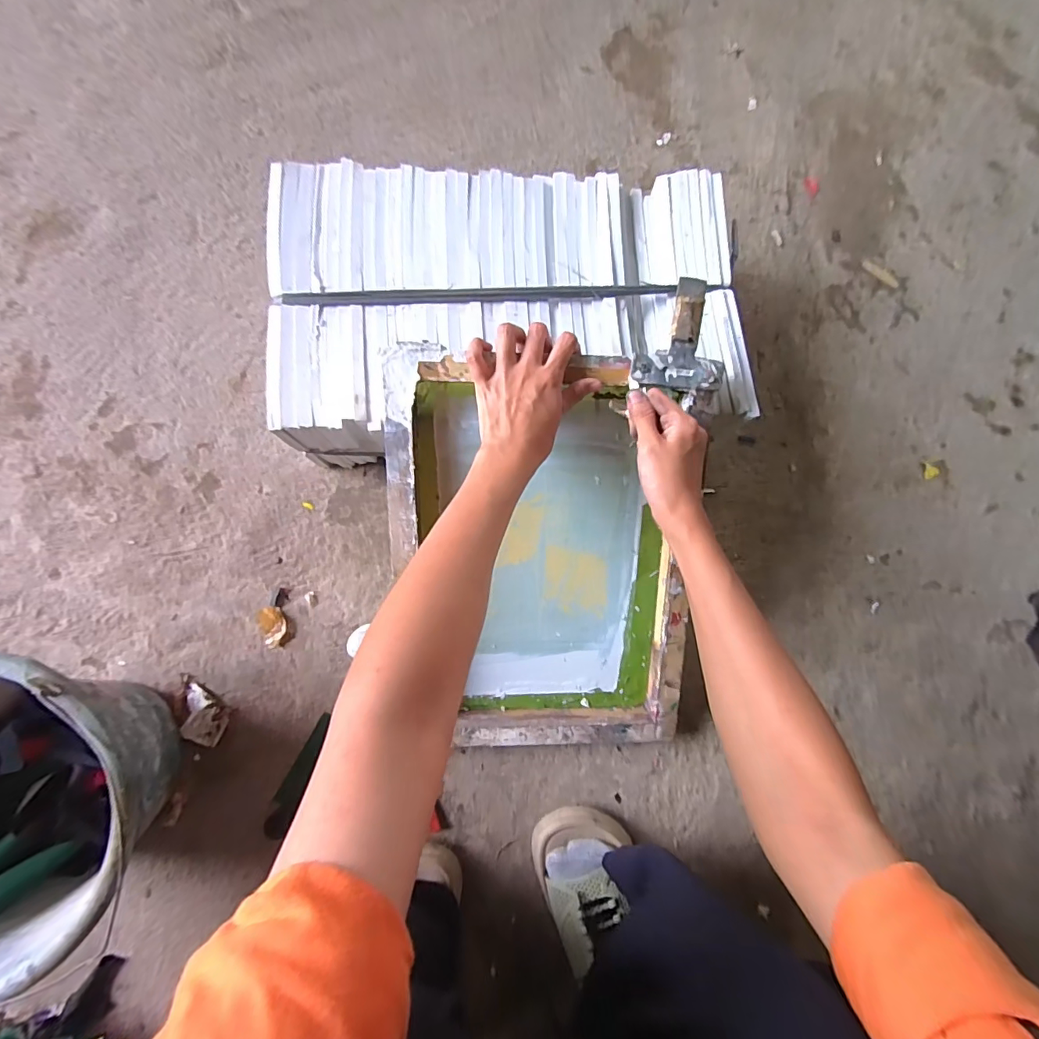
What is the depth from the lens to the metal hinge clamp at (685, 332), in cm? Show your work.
Edges: (680, 277), (680, 394)
Physical size across the line of sight ≈ 10.1 cm
Size in the image = 394 - 277 = 117 px
Focal length ≈ 470 px
Depth = focal length · physical size / size in the image = 470 · 10.1 / 117 = 40.6 cm
